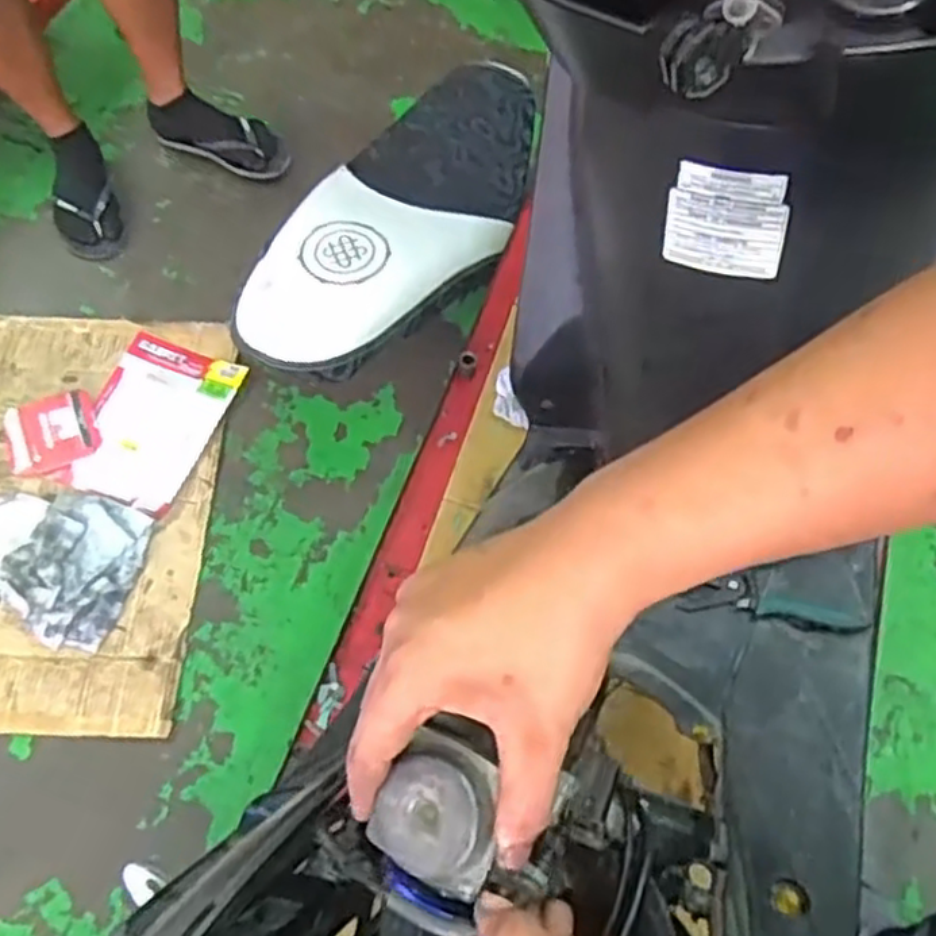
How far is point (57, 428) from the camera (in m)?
1.300
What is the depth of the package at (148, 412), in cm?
133.0
